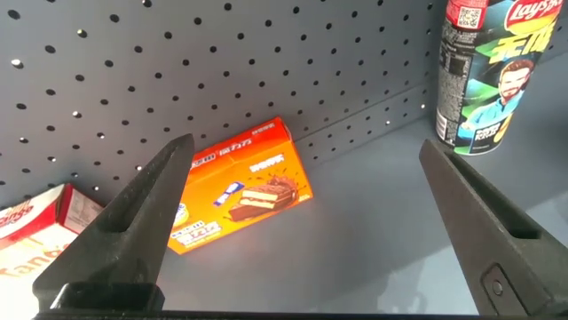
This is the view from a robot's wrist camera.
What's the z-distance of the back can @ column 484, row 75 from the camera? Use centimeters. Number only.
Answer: 24.9
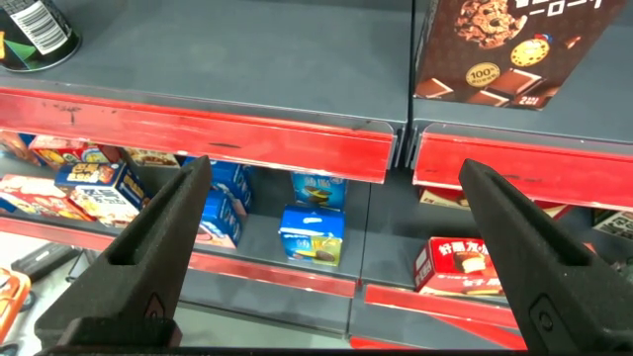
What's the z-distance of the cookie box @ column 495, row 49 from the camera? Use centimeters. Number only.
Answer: 21.1
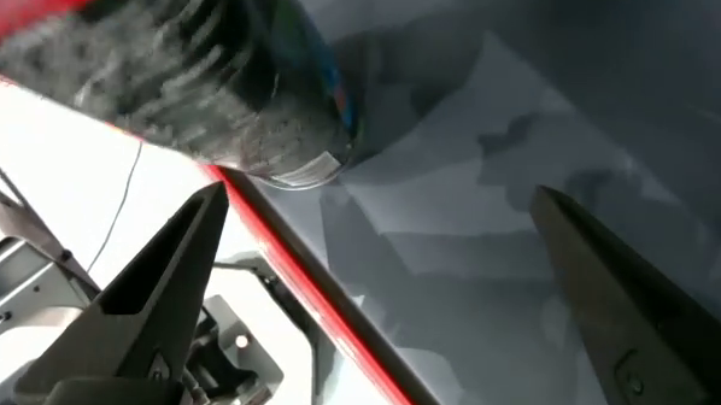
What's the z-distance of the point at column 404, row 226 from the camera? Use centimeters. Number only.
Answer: 20.7
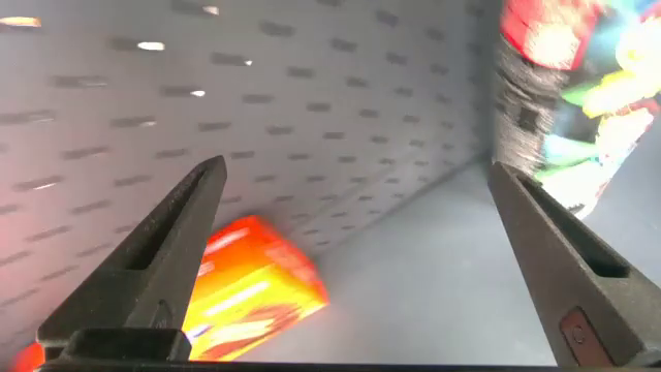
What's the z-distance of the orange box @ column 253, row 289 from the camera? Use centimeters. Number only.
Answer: 20.9
